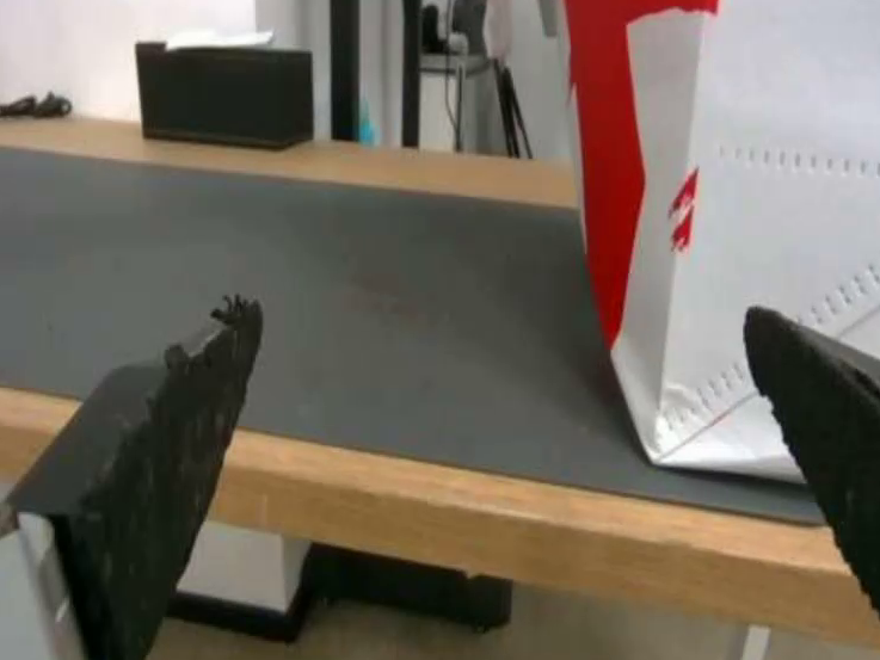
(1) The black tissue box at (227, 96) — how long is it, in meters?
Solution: It comes to about 0.22m.
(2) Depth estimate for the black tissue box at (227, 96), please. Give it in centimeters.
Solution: Roughly 75cm.
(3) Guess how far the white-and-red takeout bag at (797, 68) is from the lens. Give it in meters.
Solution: The white-and-red takeout bag at (797, 68) sits about 0.21m away.
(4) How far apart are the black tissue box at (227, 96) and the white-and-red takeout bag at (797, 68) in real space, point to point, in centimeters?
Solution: Close to 71cm.
